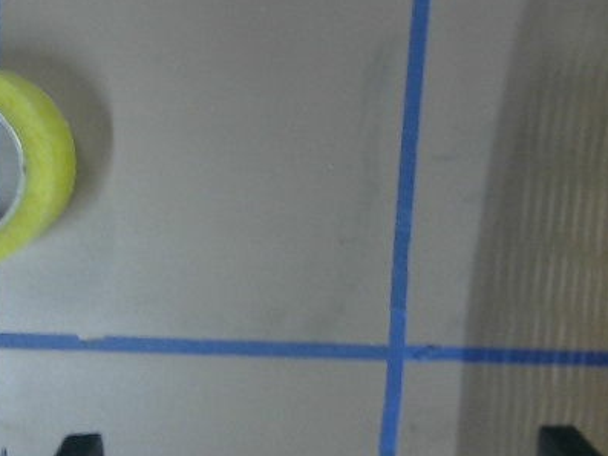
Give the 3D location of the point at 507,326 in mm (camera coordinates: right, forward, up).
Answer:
(122, 437, -59)

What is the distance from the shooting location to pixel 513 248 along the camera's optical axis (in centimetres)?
42.9

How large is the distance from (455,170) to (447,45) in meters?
0.07

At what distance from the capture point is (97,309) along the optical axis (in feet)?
1.36

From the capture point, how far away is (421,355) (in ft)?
1.43

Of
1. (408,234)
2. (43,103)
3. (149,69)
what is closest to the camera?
(43,103)

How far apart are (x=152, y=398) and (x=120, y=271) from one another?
8.0cm

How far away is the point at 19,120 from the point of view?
1.128ft

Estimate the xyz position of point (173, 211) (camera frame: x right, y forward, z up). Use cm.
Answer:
(-7.6, 40.9, 0.9)

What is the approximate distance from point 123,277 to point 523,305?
0.781 ft

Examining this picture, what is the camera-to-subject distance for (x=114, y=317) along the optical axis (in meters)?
0.42

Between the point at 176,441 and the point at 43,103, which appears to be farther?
the point at 176,441

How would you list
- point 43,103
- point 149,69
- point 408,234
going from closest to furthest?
point 43,103 → point 149,69 → point 408,234

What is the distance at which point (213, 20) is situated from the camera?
0.39 m

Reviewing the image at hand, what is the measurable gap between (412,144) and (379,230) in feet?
0.18

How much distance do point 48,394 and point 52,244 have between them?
3.59 inches

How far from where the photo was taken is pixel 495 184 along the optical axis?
1.383 feet

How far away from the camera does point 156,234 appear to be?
0.41 metres

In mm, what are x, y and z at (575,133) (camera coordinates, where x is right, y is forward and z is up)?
(157, 420, 55)

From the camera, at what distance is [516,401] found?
446 millimetres

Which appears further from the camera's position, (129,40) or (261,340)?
(261,340)

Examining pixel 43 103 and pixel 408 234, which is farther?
pixel 408 234

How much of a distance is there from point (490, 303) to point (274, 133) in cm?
16.4
